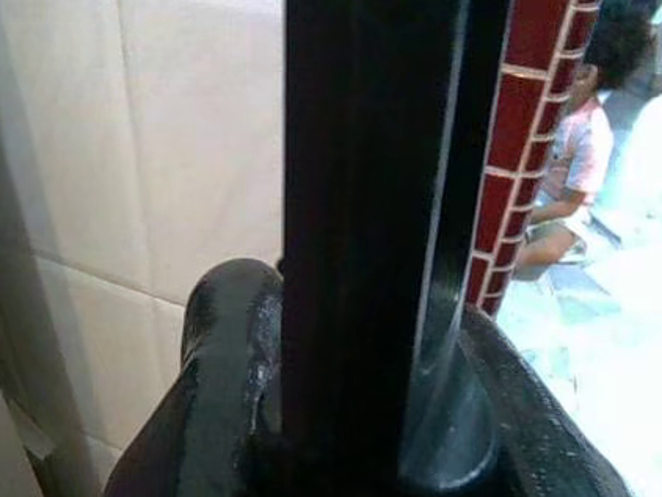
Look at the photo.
Does the spot at (232, 179) or the spot at (77, 427) sit farther from the camera?
spot at (77, 427)

More than 30 mm between the camera and the spot at (221, 341)? (Y/N)
Y

Out of the spot at (40, 129) and the spot at (195, 52), which one is the farther away?
spot at (40, 129)

How far back from the lens is the spot at (229, 188) in millimeters? Leave out the unit.
392

Depth estimate for the spot at (121, 123), please. Give it in millimeters. Leave out the unit.
399

